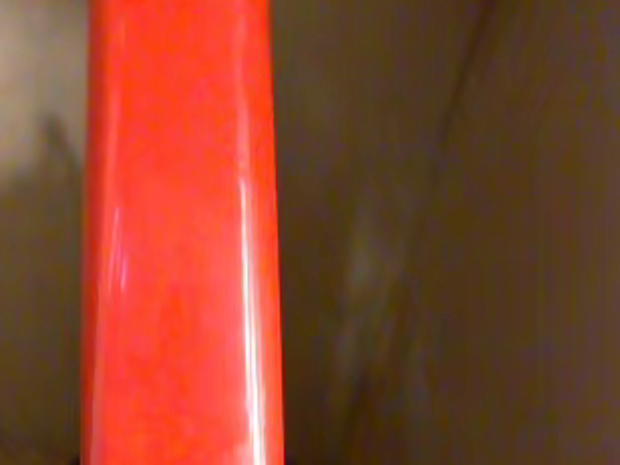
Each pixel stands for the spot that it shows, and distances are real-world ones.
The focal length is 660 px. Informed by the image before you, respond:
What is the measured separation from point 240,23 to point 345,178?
8.2 cm

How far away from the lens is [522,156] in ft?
0.386

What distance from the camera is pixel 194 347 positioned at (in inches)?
2.58

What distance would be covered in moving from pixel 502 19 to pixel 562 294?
0.067m

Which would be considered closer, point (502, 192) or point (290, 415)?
point (502, 192)

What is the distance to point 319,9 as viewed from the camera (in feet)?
0.471

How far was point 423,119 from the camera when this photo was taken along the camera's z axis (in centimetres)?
15.3

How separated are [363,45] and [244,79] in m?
0.080

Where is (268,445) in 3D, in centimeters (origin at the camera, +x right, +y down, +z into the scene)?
(-0.4, 2.2, 6.6)

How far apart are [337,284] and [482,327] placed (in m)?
0.048

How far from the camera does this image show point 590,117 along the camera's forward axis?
100mm

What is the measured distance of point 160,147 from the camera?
6.9 cm

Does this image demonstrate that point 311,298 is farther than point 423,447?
Yes

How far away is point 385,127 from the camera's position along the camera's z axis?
6.01 inches

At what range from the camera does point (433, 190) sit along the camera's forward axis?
0.155 m

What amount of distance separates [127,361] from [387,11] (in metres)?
0.107

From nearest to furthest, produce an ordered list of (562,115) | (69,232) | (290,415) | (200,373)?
(200,373)
(562,115)
(69,232)
(290,415)

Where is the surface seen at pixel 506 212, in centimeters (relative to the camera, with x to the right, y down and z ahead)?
(3.2, -0.3, 11.9)

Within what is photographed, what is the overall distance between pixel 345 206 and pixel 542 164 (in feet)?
0.177

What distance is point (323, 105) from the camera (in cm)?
14.9

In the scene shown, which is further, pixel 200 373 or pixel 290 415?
pixel 290 415

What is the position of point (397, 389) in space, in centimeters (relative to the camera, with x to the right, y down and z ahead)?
(1.8, 3.4, 14.6)

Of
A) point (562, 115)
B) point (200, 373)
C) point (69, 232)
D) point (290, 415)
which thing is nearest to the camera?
point (200, 373)
